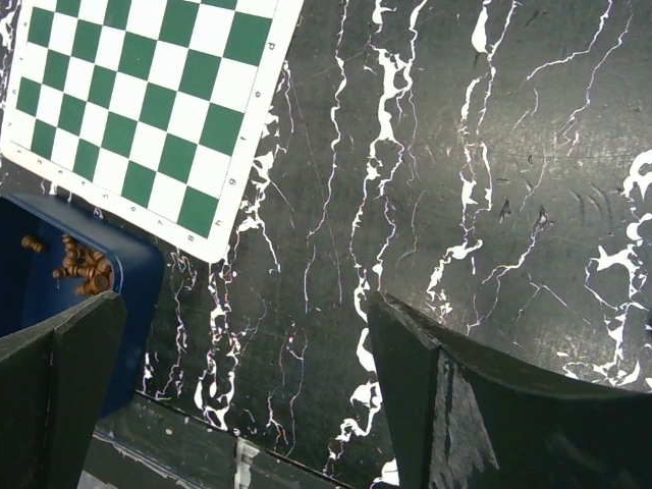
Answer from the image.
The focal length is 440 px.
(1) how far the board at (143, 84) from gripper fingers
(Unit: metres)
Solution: Looks like 0.326 metres.
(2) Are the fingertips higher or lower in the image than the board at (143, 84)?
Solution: The fingertips are lower in the image.
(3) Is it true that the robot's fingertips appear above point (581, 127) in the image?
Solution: No.
